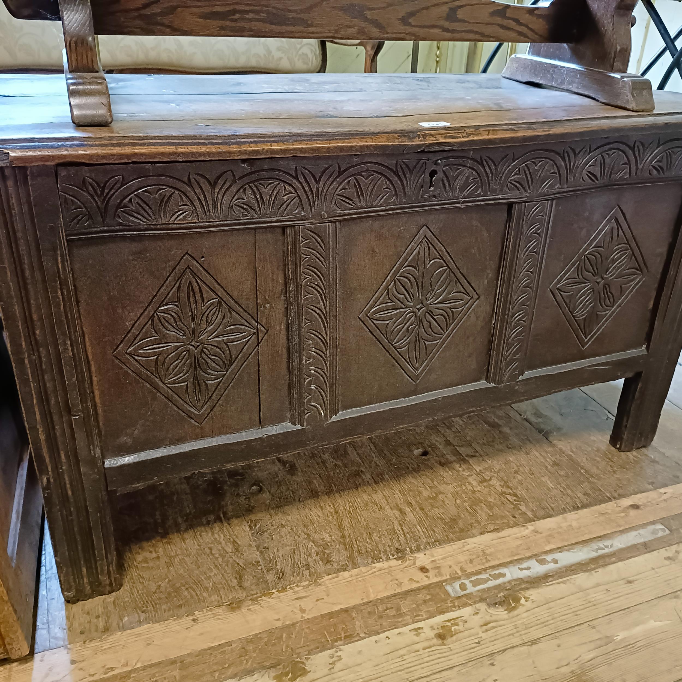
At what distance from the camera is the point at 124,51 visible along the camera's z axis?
2498 mm

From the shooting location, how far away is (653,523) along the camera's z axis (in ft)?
4.36

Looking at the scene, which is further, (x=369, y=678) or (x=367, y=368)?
(x=367, y=368)

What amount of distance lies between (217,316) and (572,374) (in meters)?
0.81

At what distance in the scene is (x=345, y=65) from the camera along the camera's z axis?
323 cm

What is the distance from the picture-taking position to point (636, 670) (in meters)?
1.04

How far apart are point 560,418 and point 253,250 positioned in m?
1.04

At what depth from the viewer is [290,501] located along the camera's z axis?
4.52 ft

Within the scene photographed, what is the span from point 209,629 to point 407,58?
302cm

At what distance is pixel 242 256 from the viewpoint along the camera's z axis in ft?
3.32

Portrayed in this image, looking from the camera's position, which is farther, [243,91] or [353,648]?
[243,91]

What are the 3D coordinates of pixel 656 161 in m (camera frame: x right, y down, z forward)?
(0.60, -0.34, 1.22)

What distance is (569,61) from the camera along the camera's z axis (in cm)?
138

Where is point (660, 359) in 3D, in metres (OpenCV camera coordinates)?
(0.74, 0.04, 1.47)

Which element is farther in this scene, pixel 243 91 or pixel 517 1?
pixel 517 1

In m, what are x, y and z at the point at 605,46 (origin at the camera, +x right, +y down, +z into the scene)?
(0.53, -0.59, 1.28)

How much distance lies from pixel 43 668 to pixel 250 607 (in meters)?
0.34

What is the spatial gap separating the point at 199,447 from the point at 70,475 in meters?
0.21

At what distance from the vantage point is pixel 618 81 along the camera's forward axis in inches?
47.6

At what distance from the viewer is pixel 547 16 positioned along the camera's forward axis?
1.31 metres

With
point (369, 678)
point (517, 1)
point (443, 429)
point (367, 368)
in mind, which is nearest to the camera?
point (369, 678)

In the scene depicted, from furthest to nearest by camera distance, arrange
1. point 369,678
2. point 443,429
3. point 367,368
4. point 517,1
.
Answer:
point 517,1 → point 443,429 → point 367,368 → point 369,678

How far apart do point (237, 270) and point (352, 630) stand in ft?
2.09
